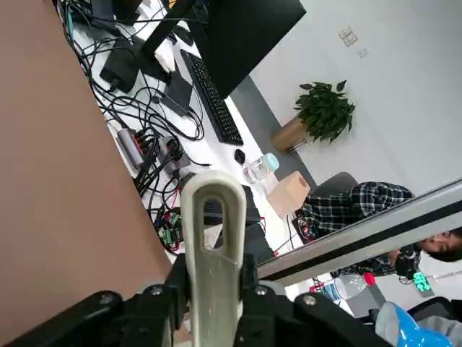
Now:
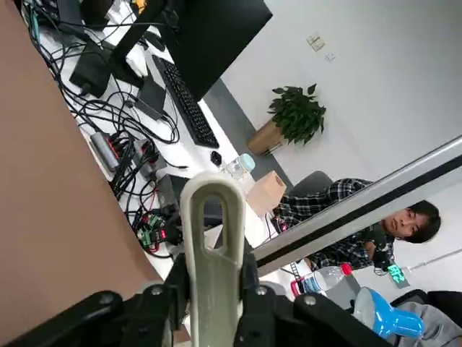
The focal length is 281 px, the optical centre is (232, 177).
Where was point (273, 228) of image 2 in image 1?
[294, 229]
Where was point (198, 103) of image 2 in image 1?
[225, 99]
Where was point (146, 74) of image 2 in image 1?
[173, 70]
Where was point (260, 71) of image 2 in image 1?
[288, 66]
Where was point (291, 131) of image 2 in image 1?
[317, 129]
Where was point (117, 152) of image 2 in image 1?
[142, 148]
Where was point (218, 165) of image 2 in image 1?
[241, 163]
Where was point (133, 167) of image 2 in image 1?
[157, 164]
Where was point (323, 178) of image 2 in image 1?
[347, 179]
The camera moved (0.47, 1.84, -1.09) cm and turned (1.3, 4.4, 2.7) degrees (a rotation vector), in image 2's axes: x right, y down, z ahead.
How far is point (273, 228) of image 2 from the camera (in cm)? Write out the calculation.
Same point in image 1: (294, 229)
Lens distortion: small
With the camera's turn undone = (294, 229) rotated by (-1.3, -4.4, -2.7) degrees = (274, 232)
Disparity in y = 232 - 228 = 4 px, too small to triangulate
Depth by eye ~ 107.3 cm
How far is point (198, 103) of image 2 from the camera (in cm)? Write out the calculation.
Same point in image 1: (225, 99)
Lens distortion: small
With the camera's turn undone = (225, 99) rotated by (-1.3, -4.4, -2.7) degrees = (200, 106)
Disparity in y = 106 - 103 = 3 px, too small to triangulate
Depth by eye ~ 121.9 cm
